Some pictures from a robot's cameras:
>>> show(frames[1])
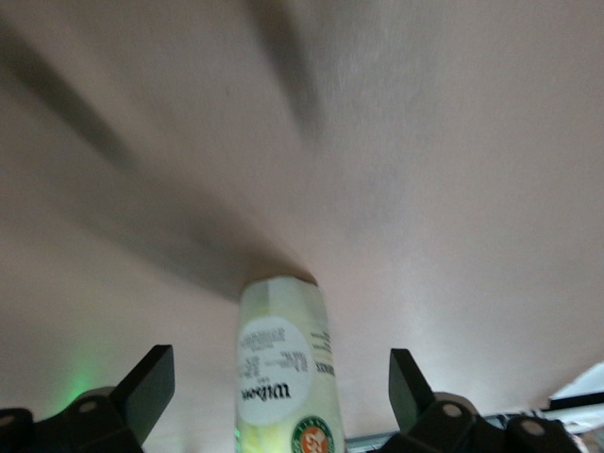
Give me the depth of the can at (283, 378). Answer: 245 millimetres
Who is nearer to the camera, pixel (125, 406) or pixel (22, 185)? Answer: pixel (125, 406)
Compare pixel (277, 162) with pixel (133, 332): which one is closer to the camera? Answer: pixel (277, 162)
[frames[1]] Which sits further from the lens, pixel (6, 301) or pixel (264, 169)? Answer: pixel (6, 301)
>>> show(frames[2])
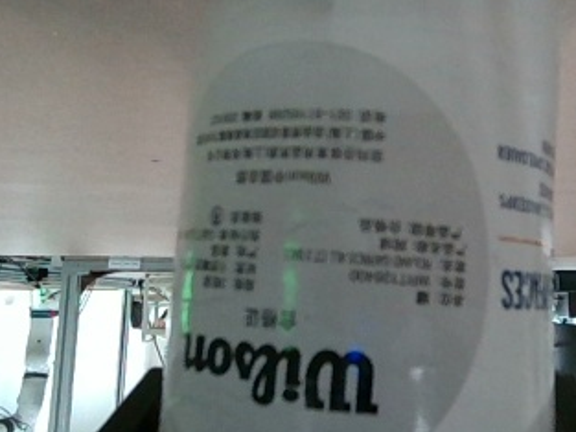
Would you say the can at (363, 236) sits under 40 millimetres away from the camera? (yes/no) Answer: no
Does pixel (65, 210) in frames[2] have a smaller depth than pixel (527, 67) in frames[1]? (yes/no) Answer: no
